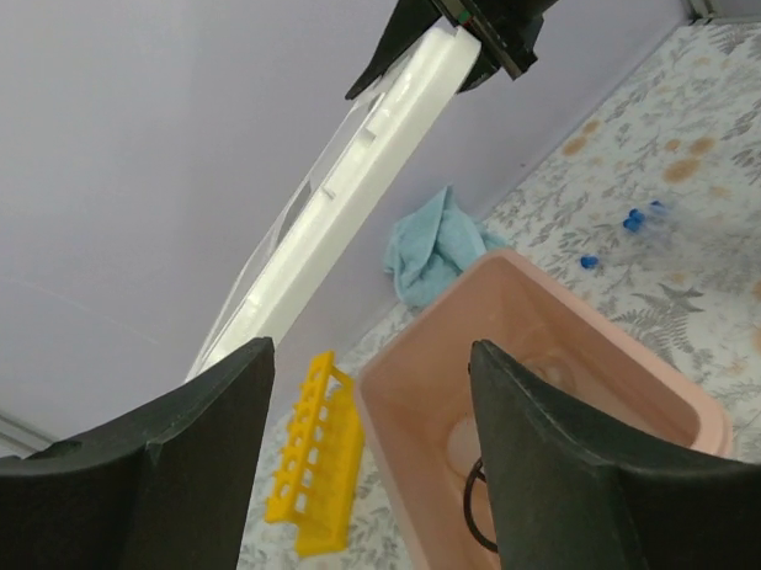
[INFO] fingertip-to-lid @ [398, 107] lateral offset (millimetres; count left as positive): -8
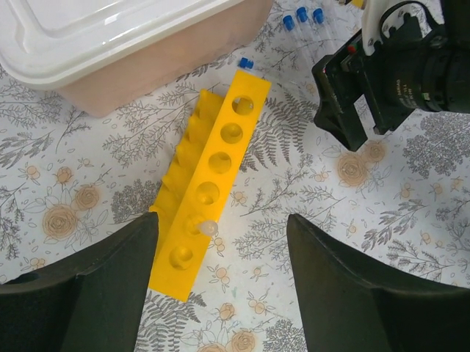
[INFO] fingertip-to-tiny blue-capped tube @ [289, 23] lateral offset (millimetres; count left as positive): -87
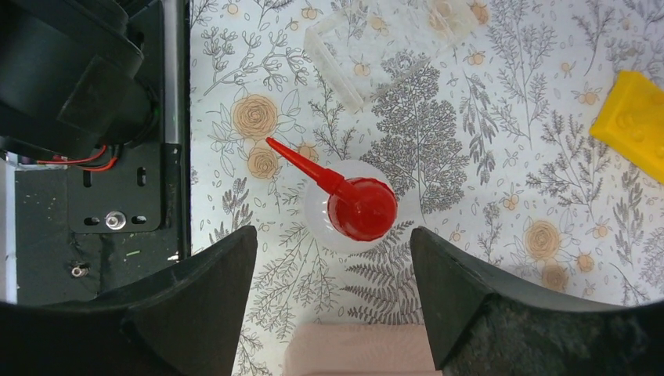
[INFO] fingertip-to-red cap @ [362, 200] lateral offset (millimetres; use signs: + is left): -14
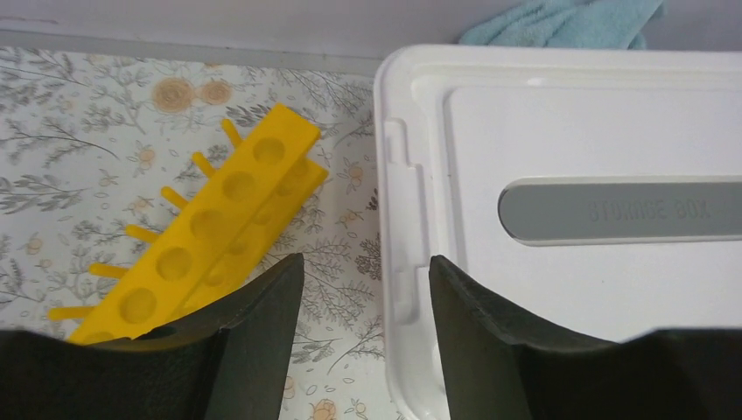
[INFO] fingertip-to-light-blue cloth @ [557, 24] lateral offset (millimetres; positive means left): -156
